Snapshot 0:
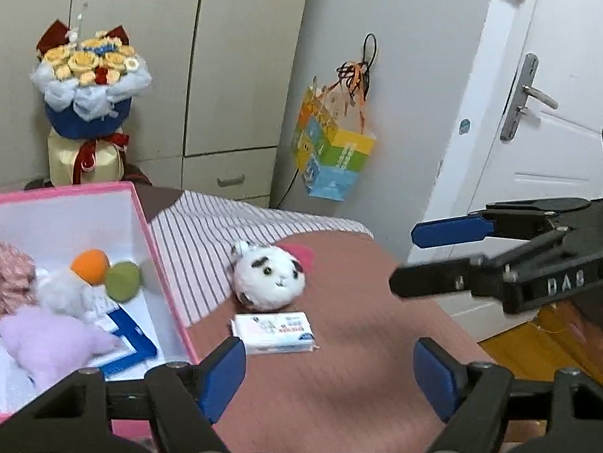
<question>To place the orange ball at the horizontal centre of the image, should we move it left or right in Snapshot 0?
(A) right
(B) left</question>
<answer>(A) right</answer>
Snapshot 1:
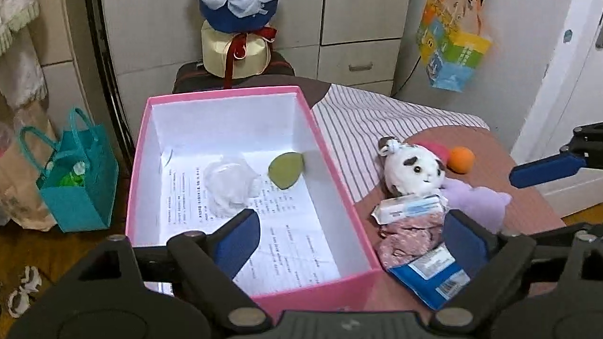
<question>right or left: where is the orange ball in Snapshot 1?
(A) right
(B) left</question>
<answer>(A) right</answer>
